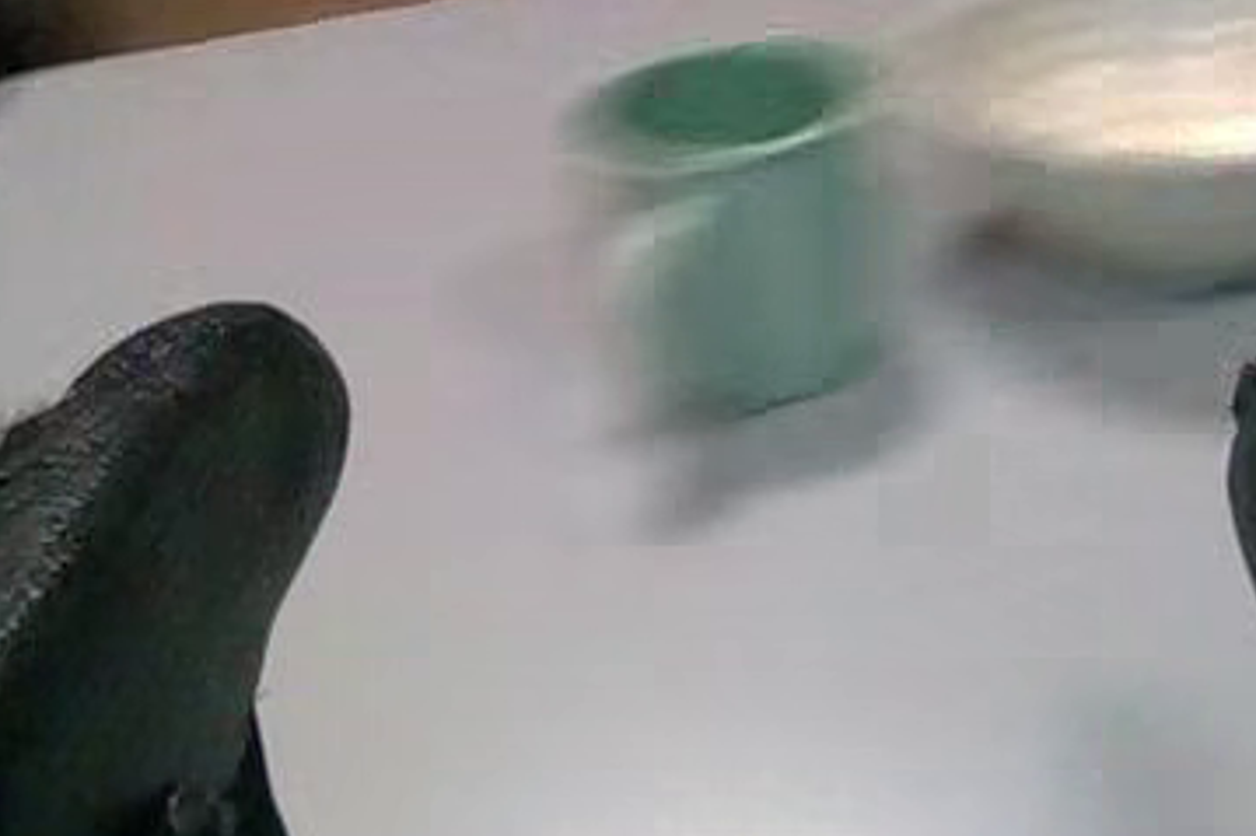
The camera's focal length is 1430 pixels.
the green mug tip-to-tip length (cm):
10.3
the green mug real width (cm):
6.9
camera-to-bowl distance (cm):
44.3
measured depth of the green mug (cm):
39.6
